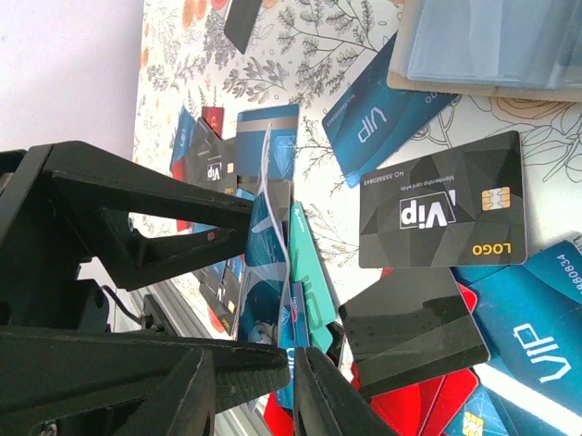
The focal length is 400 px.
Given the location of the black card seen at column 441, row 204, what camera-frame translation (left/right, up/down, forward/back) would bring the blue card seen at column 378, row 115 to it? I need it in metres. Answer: 0.018 meters to the right / 0.051 meters down / 0.035 meters back
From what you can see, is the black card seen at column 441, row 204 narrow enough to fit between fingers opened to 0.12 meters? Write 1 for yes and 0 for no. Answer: 1
